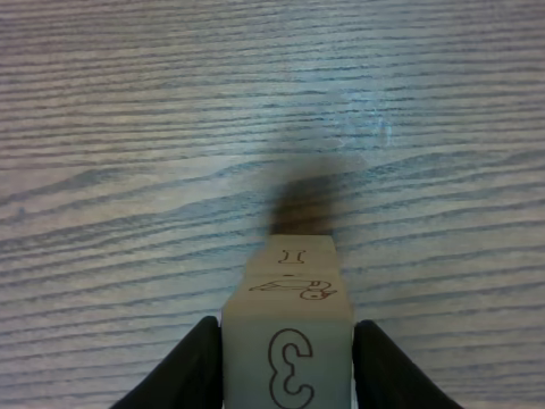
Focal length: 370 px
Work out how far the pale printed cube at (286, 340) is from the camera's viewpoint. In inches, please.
3.3 in

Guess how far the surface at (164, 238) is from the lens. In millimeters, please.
182 mm

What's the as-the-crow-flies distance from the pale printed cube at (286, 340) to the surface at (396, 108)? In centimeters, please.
12.2 cm

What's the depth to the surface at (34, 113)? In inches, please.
7.2 in

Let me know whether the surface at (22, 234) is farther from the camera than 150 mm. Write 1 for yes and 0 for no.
1

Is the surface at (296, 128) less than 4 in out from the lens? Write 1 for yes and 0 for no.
0

